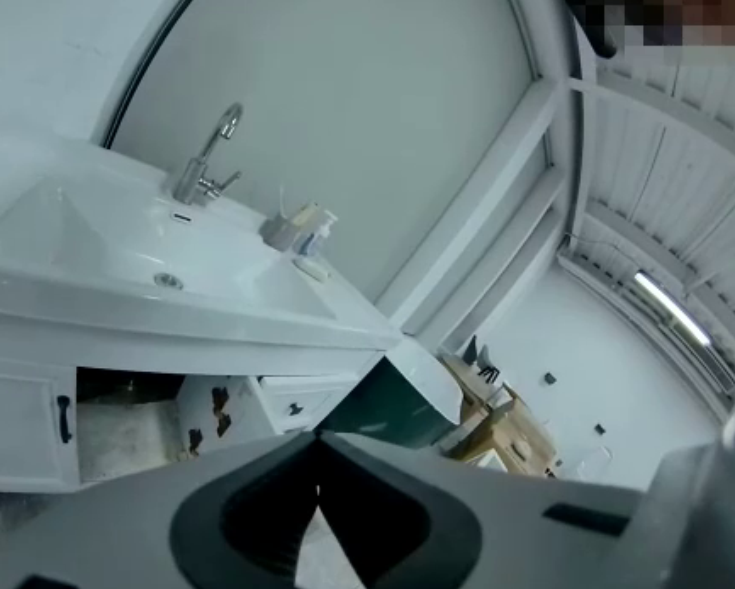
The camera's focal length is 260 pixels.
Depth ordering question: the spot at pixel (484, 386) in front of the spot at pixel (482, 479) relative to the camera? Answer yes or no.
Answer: No.
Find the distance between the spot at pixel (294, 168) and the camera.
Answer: 33.0in.
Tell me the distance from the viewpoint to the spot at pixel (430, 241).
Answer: 62.8in.
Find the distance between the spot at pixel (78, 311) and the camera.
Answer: 5.5in.
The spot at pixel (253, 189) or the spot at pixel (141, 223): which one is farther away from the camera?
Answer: The spot at pixel (253, 189).
